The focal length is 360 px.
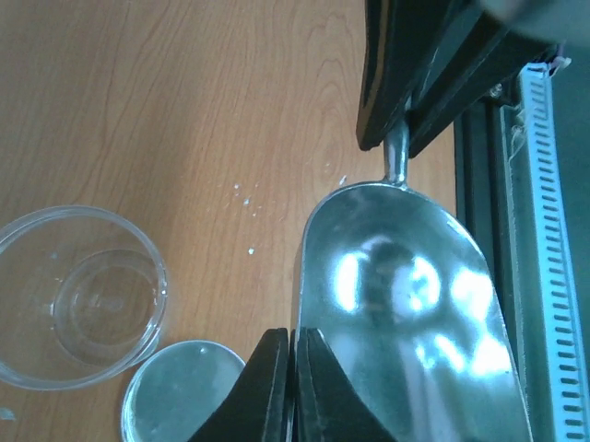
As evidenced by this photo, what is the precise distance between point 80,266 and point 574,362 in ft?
1.40

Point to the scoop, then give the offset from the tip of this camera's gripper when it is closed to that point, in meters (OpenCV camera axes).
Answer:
(406, 303), offset (0.040, -0.005, 0.034)

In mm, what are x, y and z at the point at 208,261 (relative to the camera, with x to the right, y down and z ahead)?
(-63, 29, 277)

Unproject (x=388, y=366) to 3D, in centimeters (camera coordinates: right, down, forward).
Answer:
(3.4, 4.9, 12.4)

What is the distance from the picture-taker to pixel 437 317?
12.6 cm

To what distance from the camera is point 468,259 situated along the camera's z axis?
123 millimetres

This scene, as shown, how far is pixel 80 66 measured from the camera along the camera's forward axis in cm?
29.8

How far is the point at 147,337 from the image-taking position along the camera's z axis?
236mm

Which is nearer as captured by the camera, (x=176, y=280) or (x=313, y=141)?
(x=176, y=280)

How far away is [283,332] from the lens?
0.09 m

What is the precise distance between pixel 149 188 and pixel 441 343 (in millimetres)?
238

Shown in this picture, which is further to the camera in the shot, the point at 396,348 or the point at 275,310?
the point at 275,310

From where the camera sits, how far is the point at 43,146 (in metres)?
0.27

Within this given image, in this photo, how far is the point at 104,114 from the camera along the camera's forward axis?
0.955ft

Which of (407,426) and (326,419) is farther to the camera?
(407,426)

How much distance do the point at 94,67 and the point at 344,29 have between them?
24.5cm

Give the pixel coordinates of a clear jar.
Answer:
(152, 277)

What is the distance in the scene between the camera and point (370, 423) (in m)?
0.05

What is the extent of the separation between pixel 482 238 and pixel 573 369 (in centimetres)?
14.2
